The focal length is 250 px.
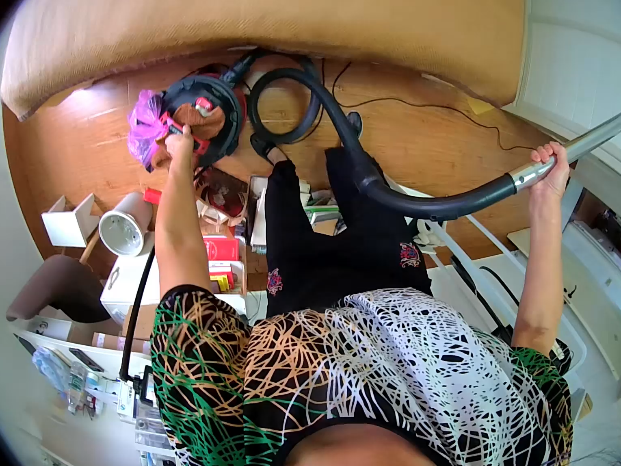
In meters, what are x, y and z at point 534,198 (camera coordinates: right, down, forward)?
(0.356, -0.056, 0.275)

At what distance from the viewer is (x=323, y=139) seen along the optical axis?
3.633ft

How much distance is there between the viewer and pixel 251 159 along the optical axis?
117.6cm

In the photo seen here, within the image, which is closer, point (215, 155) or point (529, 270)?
point (529, 270)

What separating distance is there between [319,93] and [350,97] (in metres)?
0.474

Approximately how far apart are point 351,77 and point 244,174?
2.243 ft

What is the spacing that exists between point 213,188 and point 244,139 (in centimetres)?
31.1

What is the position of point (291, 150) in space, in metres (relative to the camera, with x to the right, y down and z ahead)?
(-0.097, -0.402, 1.164)

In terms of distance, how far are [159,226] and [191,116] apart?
1.128 feet

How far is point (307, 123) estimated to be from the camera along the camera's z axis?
804 millimetres

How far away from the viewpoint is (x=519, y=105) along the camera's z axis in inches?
39.11

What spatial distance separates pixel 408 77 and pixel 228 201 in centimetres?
103.8

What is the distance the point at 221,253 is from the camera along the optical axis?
3.622 feet

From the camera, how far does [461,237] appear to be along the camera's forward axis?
1.682 meters

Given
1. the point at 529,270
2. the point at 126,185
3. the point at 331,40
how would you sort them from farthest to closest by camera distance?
the point at 126,185 → the point at 331,40 → the point at 529,270

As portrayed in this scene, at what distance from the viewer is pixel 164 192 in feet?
1.264

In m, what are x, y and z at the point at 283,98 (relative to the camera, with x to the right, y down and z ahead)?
(-0.128, -0.588, 0.976)

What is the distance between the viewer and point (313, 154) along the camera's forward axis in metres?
1.188

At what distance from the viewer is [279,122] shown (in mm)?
1016

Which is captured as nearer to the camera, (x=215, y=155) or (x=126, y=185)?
(x=215, y=155)

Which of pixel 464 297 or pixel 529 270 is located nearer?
pixel 529 270

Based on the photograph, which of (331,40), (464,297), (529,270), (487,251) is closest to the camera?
(529,270)

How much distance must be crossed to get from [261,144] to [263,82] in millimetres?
294
